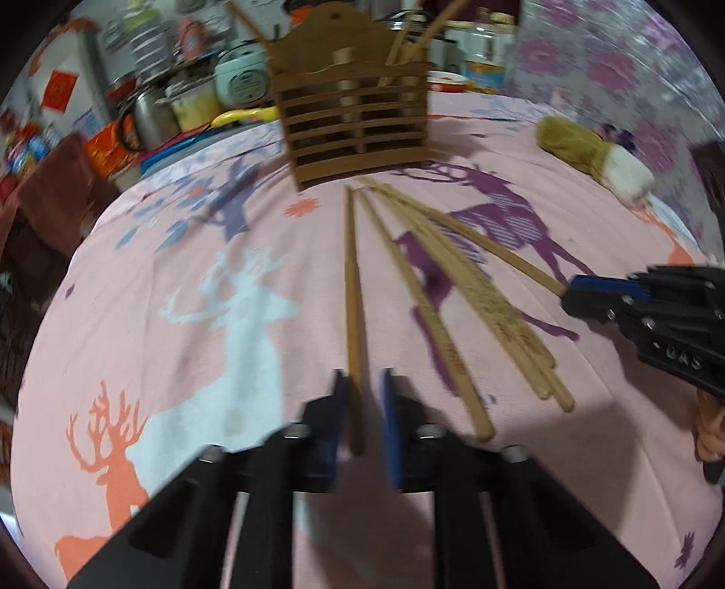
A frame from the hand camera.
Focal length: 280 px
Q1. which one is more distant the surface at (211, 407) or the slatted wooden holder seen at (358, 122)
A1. the slatted wooden holder seen at (358, 122)

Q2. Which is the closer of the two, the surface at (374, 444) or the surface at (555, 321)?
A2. the surface at (374, 444)

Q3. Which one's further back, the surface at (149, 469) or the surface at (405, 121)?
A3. the surface at (405, 121)

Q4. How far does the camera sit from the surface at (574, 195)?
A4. 21.9 cm

